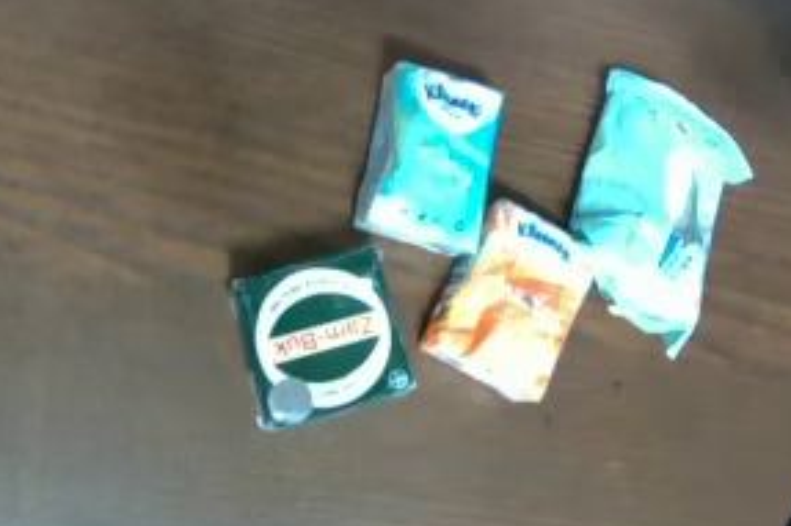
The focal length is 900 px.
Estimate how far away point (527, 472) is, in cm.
39.6
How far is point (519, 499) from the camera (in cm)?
39.2
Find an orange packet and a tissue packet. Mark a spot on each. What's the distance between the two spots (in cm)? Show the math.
Orange packet: at (514, 293), depth ≈ 37.5 cm
Tissue packet: at (665, 161), depth ≈ 40.0 cm
Difference in the image plane ≈ 9.3 cm
Depth difference = 40.0 - 37.5 = 2.5 cm
Total distance = √(difference in the image plane² + depth difference²) = √(9.3² + 2.5²) = 9.6 cm
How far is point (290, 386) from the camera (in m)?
0.35
